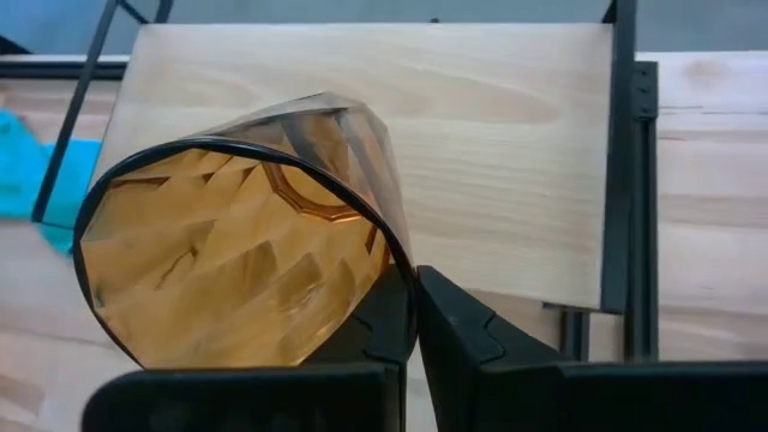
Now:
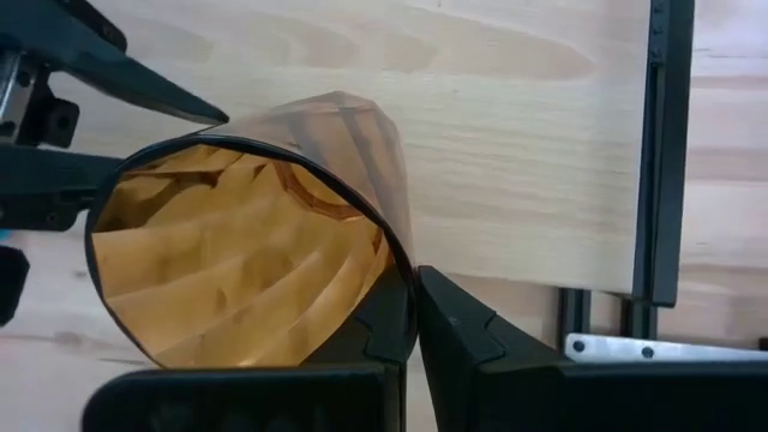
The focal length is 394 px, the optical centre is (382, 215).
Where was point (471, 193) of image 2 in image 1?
[456, 216]
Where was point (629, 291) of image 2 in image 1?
[598, 306]
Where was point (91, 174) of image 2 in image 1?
moved
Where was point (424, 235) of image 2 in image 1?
[414, 251]
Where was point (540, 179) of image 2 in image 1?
[516, 205]
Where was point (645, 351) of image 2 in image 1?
hidden
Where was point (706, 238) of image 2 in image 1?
[707, 281]
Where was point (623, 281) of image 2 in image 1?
[593, 296]
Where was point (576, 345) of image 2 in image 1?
hidden
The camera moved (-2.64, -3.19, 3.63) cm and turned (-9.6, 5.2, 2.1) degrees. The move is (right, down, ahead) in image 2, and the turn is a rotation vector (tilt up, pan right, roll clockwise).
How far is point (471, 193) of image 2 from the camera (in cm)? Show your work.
In image 1: (456, 216)
Lens distortion: small
With the camera's turn undone = (456, 216) rotated by (9.6, -5.2, -2.1) degrees = (419, 148)
Parallax in x = 419 - 471 = -52 px
Pixels from centre = 419 - 382 = 37 px
Depth = (focal length · move right - pixels from centre · move ahead) / parallax = (394 · (-2.64) - 37 · 3.63) / (-52) = (-1040.16 - 134.31) / (-52) = -1174.47 / (-52) = 22.6 cm
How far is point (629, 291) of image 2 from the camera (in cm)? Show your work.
In image 1: (598, 306)
Lens distortion: small
With the camera's turn undone = (598, 306) rotated by (9.6, -5.2, -2.1) degrees = (551, 229)
Parallax in x = 551 - 629 = -78 px
Pixels from centre = 551 - 382 = 169 px
Depth = (focal length · move right - pixels from centre · move ahead) / parallax = (394 · (-2.64) - 169 · 3.63) / (-78) = (-1040.16 - 613.47) / (-78) = -1653.63 / (-78) = 21.2 cm
